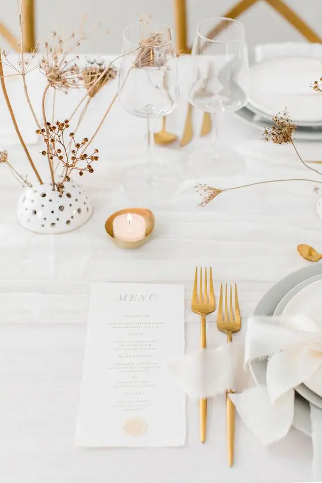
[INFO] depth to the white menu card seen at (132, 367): 80.9 cm.
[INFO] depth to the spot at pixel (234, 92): 98.7 cm.
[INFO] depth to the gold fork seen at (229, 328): 83.7 cm.
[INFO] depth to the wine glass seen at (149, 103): 96.0 cm.
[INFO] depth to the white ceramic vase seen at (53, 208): 93.1 cm.
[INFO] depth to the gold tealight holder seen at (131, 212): 95.0 cm.
